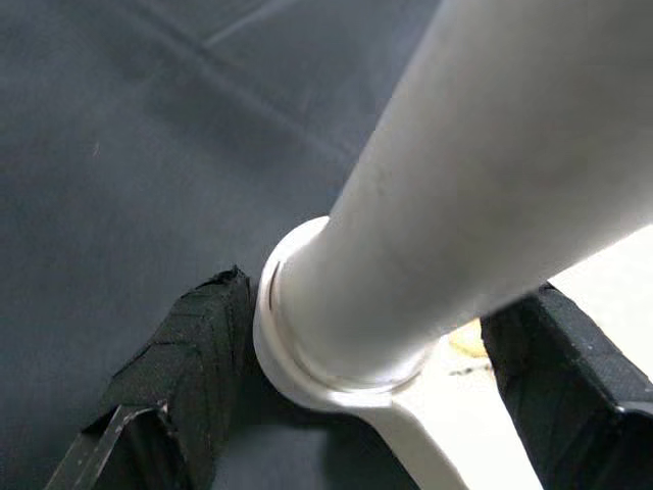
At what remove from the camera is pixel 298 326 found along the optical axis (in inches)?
3.71

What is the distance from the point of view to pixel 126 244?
0.400 feet

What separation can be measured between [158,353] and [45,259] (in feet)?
0.224

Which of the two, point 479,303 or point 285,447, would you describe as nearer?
point 479,303

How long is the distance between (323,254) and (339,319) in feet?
0.044

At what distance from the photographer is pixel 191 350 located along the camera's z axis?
0.069 meters

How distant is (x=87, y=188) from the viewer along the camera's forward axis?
0.125 m

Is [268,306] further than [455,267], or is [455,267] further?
[268,306]

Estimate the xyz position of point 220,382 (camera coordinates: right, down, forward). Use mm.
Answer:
(-21, 27, 80)

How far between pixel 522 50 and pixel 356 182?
2.9 centimetres

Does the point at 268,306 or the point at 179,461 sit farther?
the point at 268,306

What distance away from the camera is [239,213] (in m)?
0.140

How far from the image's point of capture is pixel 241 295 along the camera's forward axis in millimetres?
95

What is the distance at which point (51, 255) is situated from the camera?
114 millimetres

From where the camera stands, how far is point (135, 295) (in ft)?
0.385

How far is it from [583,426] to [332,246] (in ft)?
0.161

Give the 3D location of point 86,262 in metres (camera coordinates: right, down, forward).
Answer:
(-0.068, 0.006, 0.116)

